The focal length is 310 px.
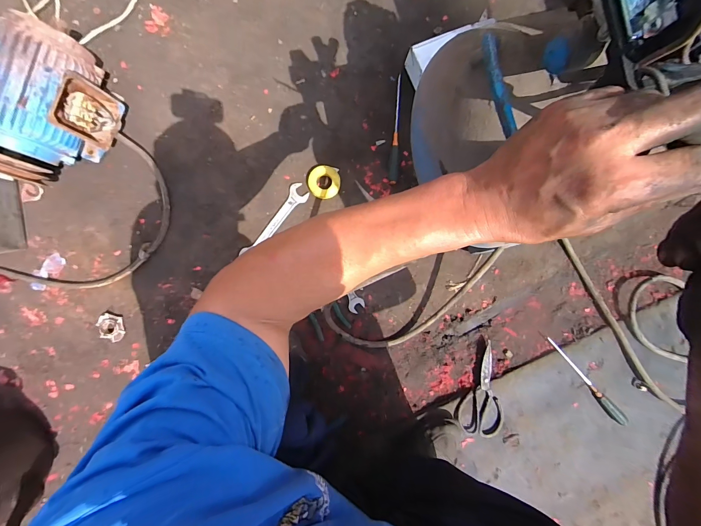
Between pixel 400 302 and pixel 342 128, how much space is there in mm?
434

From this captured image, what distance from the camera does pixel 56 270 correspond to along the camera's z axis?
681 mm

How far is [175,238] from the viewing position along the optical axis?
2.264 feet

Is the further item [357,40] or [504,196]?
[357,40]

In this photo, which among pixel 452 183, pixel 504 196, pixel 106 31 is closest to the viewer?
pixel 504 196

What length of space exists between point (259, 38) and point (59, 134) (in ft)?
1.498

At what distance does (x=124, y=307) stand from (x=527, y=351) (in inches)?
36.15

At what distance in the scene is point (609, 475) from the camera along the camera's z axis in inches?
28.32

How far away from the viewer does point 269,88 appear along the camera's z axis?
0.725 meters

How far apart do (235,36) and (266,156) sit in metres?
0.284

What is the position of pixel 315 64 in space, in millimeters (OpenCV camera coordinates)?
(-82, -468, 738)

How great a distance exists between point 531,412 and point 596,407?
16.4 cm

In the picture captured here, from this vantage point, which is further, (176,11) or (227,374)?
(176,11)

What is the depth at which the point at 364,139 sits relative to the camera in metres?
0.747

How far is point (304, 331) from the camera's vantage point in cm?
69.9

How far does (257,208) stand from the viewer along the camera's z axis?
0.710 m

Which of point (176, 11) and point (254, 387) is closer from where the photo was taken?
point (254, 387)

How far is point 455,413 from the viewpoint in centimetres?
69.6

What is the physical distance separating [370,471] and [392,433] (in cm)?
8.6

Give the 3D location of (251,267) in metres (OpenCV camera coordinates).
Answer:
(-0.088, 0.004, 0.278)

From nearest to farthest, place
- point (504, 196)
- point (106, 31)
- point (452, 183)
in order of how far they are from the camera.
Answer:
point (504, 196), point (452, 183), point (106, 31)

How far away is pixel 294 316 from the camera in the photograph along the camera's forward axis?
297 mm

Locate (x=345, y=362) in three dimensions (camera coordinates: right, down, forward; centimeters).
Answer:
(-1.1, 22.3, 69.9)
